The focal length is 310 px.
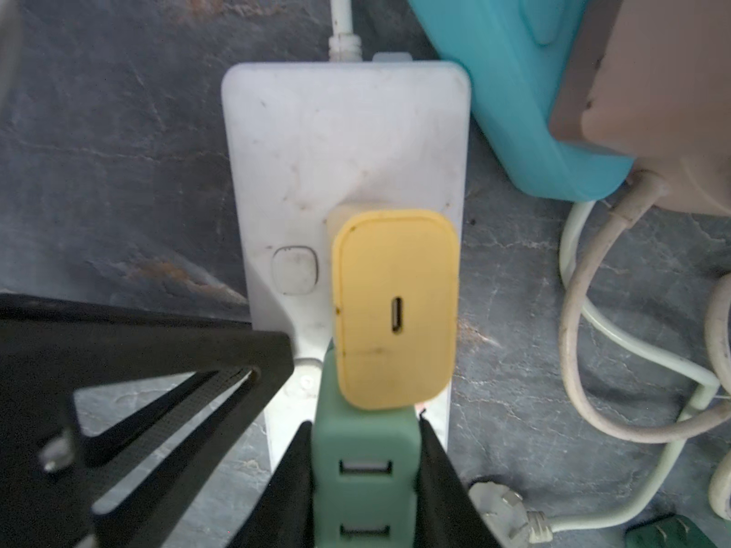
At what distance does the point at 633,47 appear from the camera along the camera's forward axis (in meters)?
0.08

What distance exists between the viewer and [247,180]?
9.8cm

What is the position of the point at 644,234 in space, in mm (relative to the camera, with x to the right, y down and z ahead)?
(132, -17, 149)

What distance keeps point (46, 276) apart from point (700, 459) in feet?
1.19

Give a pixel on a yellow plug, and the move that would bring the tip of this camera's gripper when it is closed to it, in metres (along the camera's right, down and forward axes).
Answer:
[393,323], offset (0.008, -0.039, -0.025)

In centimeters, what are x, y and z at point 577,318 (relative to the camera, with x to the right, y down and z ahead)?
(9.4, 1.8, 13.9)

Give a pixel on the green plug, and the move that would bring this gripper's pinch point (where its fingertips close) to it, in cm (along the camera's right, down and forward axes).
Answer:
(363, 455), offset (0.2, -0.9, -2.2)

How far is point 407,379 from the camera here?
2.87 inches

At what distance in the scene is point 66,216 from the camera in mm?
122

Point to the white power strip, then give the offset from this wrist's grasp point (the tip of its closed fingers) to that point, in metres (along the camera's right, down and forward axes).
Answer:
(347,156), offset (-0.004, -0.085, 0.002)

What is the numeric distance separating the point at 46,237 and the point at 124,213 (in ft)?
0.11

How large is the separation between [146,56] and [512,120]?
0.430 feet

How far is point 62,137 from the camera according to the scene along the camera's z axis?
114mm

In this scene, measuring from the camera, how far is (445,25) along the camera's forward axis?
0.297 feet

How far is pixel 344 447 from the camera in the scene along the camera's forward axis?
0.237ft

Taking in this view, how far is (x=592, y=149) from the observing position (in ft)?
0.31

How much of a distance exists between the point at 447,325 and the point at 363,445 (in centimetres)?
3.3

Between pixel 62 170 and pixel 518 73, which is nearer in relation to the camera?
pixel 518 73

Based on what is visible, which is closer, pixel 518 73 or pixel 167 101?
pixel 518 73

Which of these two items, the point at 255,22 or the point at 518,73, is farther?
the point at 255,22
